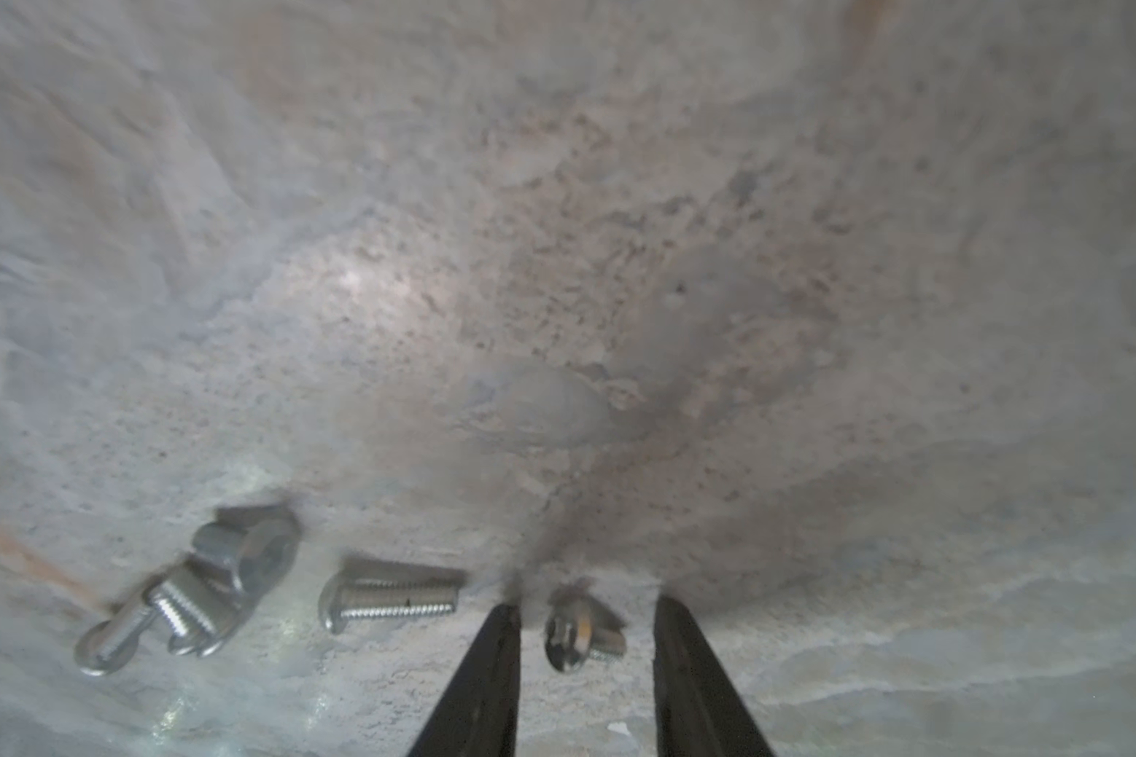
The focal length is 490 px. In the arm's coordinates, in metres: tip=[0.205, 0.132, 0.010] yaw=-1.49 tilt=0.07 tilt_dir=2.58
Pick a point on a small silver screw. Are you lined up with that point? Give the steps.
Small silver screw: at (353, 600)
Going straight down, the gripper lands at: (589, 626)
Offset right in the picture ≈ -0.042 m
Offset up in the picture ≈ 0.008 m
Picture right, in the arm's axes = (cos(yaw), sin(yaw)) = (cos(-1.49), sin(-1.49)) = (0.081, -0.997)
Picture up, in the arm's axes = (-sin(yaw), cos(yaw)) = (0.997, 0.081)
Move = offset right * picture right + offset up * picture up = -0.042 * (0.081, -0.997) + 0.008 * (0.997, 0.081) = (0.005, 0.043) m
New position = tip + move = (0.205, 0.132) + (0.005, 0.043) = (0.210, 0.175) m
Length of the move = sqrt(0.005^2 + 0.043^2) = 0.043 m
Lined up (within 0.02 m)? 0.043 >= 0.02, so no
